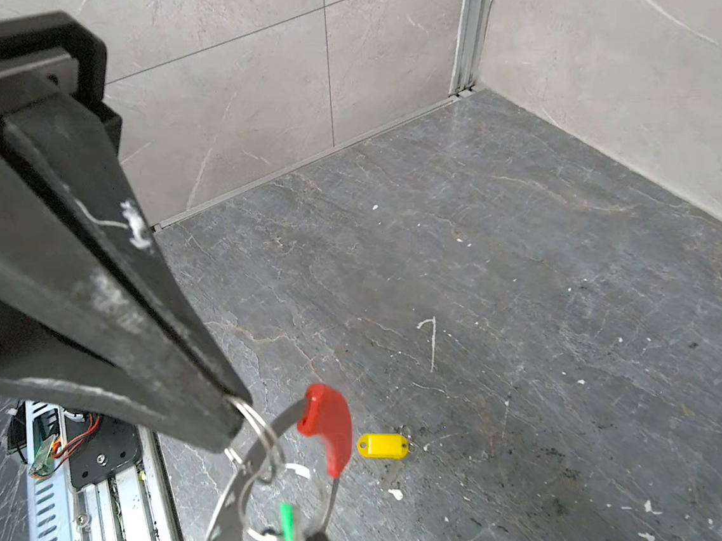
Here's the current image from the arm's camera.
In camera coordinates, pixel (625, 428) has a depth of 42.8 cm.
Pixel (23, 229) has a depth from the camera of 7.4 cm.
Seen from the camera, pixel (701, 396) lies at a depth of 44.9 cm.
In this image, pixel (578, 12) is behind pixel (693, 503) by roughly 31.0 cm.
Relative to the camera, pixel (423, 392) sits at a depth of 45.2 cm.
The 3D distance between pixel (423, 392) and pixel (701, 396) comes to 25.5 cm.
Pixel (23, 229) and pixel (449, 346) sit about 45.2 cm from each other.
